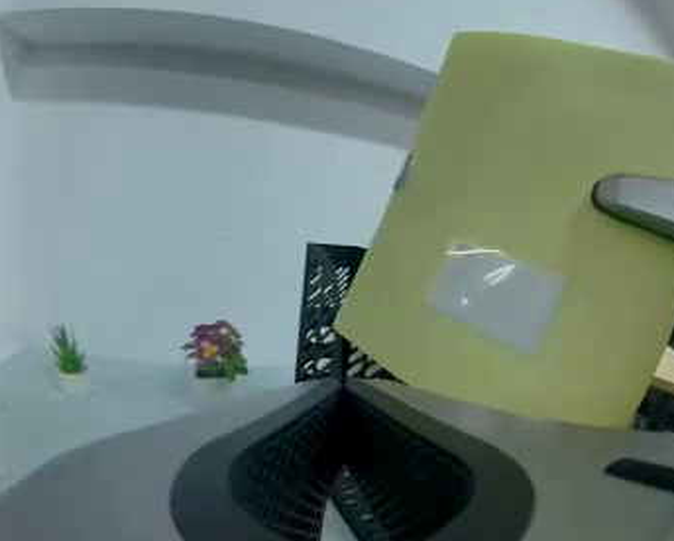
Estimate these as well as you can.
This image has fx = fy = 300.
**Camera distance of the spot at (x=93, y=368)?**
It's roughly 20.4 in from the lens.

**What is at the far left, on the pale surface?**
A small green potted plant

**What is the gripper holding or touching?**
It appears to be holding a yellow folder with a clear label pocket.

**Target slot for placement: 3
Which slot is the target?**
Slot 3

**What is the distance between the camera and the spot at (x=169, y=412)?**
Close to 17.5 in.

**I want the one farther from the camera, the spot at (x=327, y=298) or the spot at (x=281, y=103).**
The spot at (x=281, y=103) is the more distant one.

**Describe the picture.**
A yellow folder is held up in front of a black mesh holder, with two small potted plants on a pale surface against a white wall.

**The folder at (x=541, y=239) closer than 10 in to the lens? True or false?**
true

